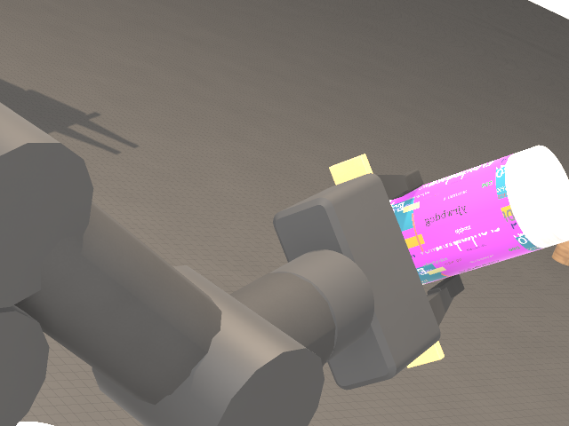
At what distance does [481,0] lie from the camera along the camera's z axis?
400.4cm

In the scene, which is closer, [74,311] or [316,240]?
[74,311]

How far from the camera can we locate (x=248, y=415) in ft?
1.837

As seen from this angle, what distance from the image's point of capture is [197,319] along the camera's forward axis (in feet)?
1.830

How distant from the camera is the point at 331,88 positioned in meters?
2.121

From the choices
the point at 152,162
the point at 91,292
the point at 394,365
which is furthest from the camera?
the point at 152,162

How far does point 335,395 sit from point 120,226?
0.543 meters

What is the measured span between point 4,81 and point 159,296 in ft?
3.438

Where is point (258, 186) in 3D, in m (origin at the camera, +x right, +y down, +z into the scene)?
(-0.029, -0.029, 1.504)

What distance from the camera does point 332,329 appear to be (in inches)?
25.08

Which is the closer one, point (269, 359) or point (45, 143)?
point (45, 143)

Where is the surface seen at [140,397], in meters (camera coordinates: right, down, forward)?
(-0.059, 0.076, 0.568)

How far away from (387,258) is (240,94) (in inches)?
46.69

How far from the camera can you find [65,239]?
51.4 centimetres

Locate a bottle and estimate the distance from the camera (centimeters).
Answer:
[485,214], 75.5 centimeters

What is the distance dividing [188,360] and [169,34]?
1565mm

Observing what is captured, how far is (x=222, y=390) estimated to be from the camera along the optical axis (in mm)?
548

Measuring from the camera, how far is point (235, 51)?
6.971 ft
